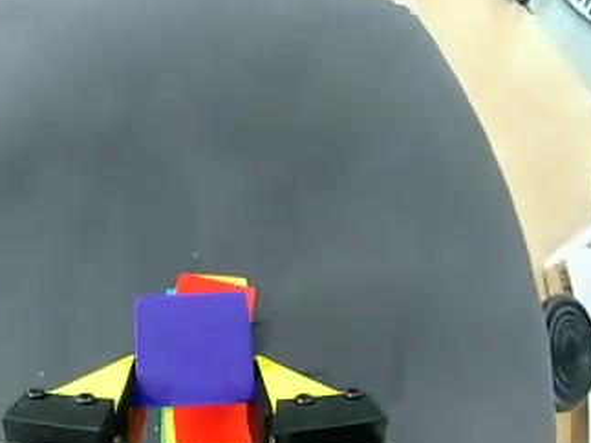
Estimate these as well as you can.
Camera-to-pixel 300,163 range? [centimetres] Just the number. 34
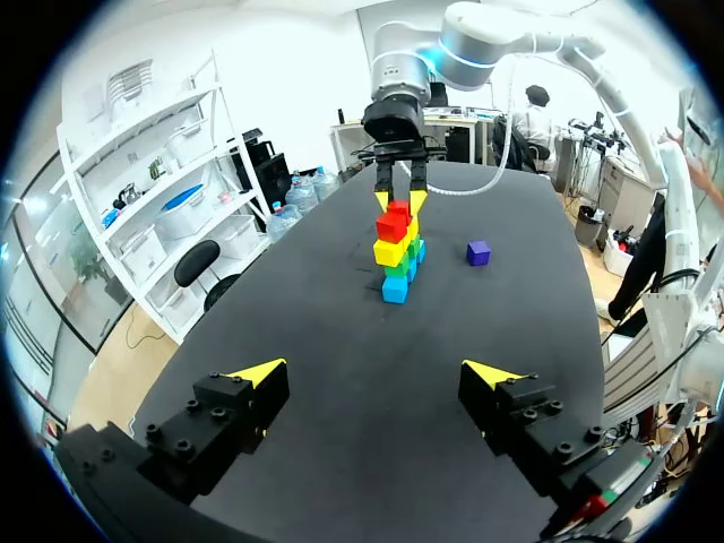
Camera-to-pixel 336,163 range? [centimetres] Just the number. 292
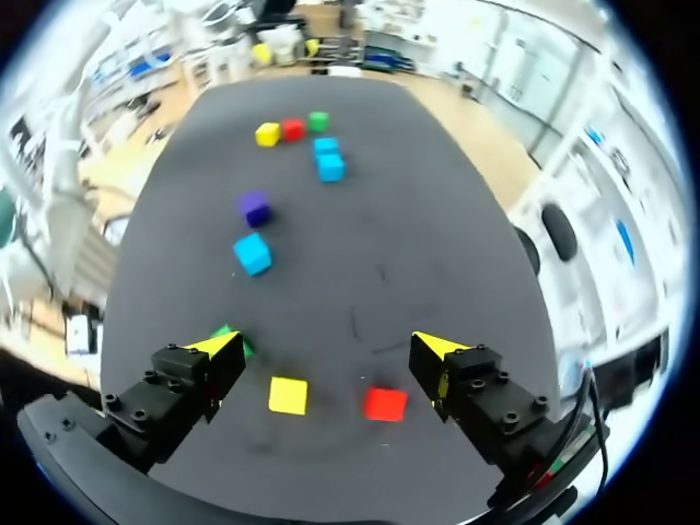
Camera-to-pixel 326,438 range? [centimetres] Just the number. 17
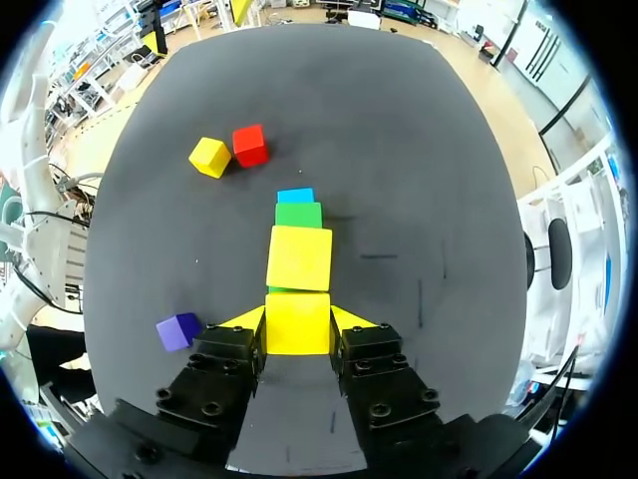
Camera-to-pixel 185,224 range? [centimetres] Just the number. 20
